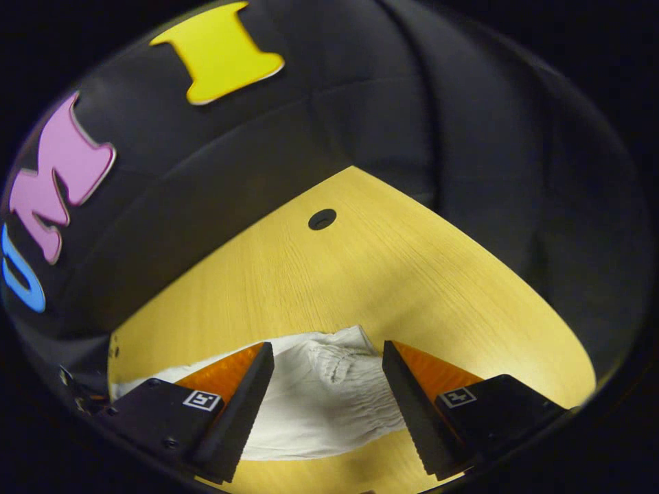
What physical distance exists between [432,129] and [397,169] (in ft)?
0.498

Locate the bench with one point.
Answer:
[364, 288]

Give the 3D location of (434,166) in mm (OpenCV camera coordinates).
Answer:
(276, -242, 497)

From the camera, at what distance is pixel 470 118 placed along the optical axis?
0.338m

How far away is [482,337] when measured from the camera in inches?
6.06

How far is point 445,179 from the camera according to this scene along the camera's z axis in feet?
1.685

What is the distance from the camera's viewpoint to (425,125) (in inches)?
16.05

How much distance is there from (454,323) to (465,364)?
1.95 inches

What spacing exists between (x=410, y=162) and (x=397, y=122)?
126 mm

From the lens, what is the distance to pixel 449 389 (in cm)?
6.9

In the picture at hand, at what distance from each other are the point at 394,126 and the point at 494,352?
0.486 m

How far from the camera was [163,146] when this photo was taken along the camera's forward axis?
0.756 feet

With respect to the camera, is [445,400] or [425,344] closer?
[445,400]

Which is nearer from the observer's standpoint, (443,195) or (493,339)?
(493,339)

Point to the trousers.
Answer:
[330,398]

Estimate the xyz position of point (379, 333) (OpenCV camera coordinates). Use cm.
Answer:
(5.1, 9.8, 20.1)

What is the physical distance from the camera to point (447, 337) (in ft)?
0.560

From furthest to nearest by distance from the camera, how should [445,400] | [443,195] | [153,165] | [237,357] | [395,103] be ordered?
[443,195] > [395,103] > [153,165] > [237,357] > [445,400]

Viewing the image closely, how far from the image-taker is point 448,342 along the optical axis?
166 mm
